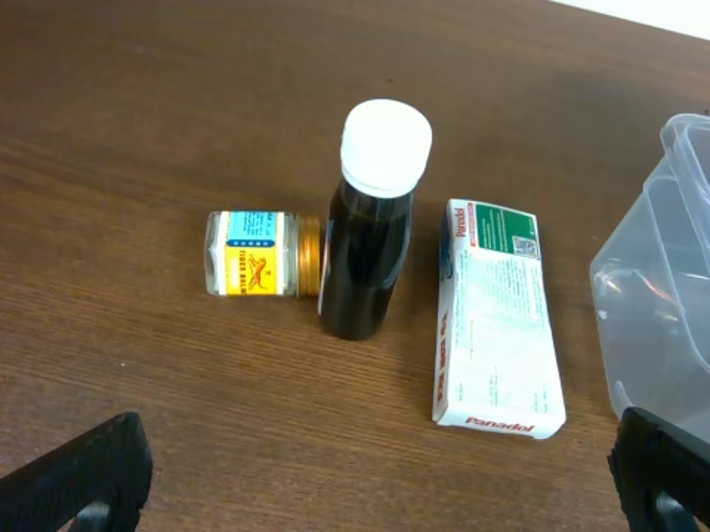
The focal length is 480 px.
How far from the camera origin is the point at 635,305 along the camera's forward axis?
231mm

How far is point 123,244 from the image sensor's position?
25.4cm

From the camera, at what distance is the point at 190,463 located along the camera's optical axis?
7.64 inches

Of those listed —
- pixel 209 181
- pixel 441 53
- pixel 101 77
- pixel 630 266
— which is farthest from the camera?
pixel 441 53

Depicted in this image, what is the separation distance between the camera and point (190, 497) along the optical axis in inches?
7.35

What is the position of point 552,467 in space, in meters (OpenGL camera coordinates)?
(0.089, -0.091, -0.209)

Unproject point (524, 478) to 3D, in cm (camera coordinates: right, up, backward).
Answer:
(7.4, -9.3, -20.5)

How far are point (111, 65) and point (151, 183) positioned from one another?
124 mm

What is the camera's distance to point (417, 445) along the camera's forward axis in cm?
20.9

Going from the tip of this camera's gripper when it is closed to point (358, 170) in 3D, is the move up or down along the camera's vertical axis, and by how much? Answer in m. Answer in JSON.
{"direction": "up", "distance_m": 0.066}

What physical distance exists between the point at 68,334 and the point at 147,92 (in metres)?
0.18

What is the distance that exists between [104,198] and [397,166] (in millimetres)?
188

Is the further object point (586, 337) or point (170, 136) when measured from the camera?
point (170, 136)

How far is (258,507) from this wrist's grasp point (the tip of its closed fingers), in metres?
0.12

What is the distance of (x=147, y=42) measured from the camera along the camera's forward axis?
367mm

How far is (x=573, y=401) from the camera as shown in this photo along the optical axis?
0.23m

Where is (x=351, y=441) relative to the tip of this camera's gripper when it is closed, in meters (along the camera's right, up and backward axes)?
(-0.007, -0.041, -0.112)

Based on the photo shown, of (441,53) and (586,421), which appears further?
(441,53)

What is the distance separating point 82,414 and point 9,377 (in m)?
0.04

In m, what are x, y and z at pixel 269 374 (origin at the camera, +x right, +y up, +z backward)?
(-0.038, -0.049, -0.221)

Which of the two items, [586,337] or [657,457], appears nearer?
[657,457]

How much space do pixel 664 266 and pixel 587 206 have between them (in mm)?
117

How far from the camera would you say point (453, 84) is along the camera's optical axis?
1.276 feet

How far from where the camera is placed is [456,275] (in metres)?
0.23

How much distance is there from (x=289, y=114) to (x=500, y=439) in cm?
24.8

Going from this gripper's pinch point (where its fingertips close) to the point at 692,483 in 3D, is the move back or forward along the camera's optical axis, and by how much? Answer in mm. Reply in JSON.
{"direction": "back", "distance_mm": 27}

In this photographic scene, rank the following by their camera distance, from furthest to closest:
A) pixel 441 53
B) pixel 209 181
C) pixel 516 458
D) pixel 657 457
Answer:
pixel 441 53 > pixel 209 181 > pixel 516 458 > pixel 657 457
